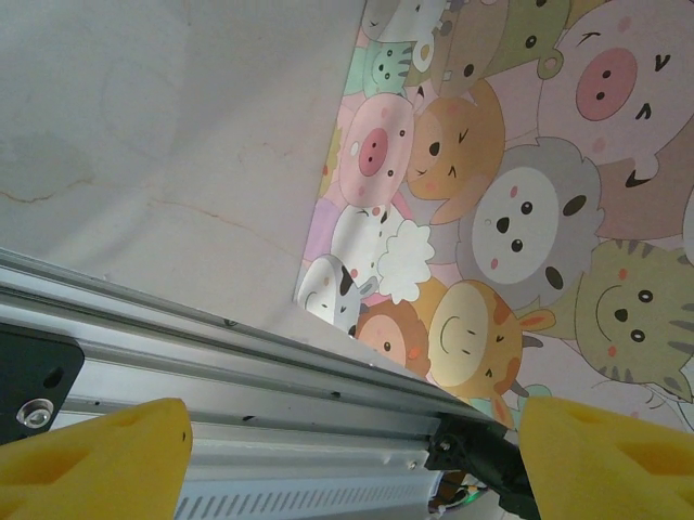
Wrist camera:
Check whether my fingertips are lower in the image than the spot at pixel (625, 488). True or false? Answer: false
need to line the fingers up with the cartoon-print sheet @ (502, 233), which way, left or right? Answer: right
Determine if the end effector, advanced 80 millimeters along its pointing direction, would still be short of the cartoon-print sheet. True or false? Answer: true
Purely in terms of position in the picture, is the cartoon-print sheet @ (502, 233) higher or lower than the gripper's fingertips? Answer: higher
